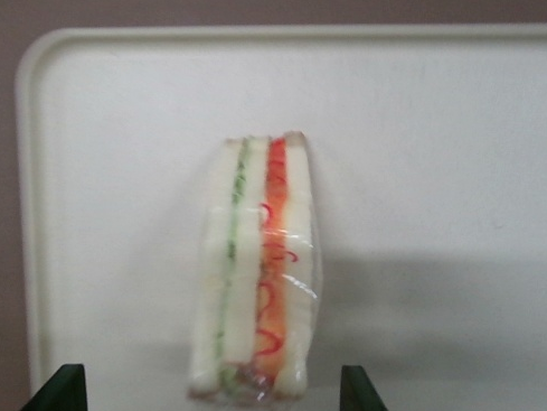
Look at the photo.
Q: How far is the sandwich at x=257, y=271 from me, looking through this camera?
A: 186mm
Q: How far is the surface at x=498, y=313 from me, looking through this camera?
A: 263mm
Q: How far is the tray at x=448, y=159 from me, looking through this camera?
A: 258mm
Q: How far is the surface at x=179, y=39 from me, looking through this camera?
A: 256mm
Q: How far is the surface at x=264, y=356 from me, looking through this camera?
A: 166mm
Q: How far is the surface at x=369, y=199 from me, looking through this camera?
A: 260mm
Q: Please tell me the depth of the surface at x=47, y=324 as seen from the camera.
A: 268mm
